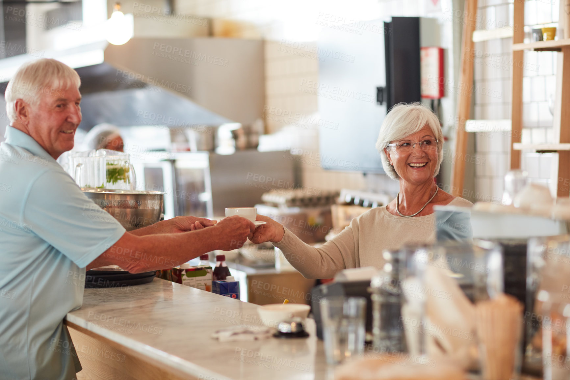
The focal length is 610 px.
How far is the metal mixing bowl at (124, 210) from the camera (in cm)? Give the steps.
Endpoints: (81, 189), (164, 193)
Real span ≈ 34.9 cm
Span in the image = √((164 − 81)² + (193 − 189)²) = 83 px
Distance = focal length × real span / span in the image = 610 × 34.9 / 83 = 256.5 cm
